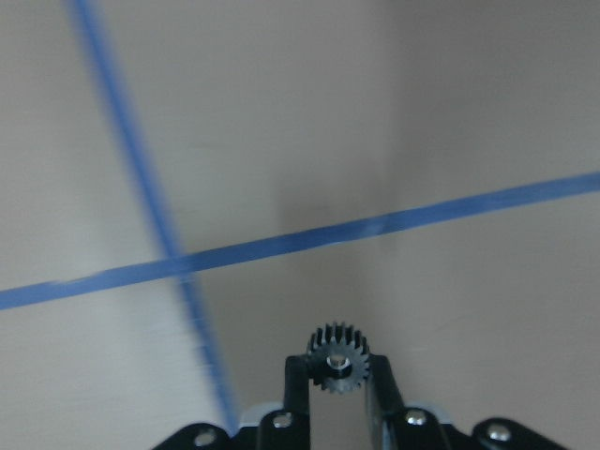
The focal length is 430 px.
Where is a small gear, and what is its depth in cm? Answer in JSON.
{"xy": [338, 349], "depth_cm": 14.7}
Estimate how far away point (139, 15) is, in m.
0.198
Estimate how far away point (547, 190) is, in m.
0.222
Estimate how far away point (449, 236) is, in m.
0.227
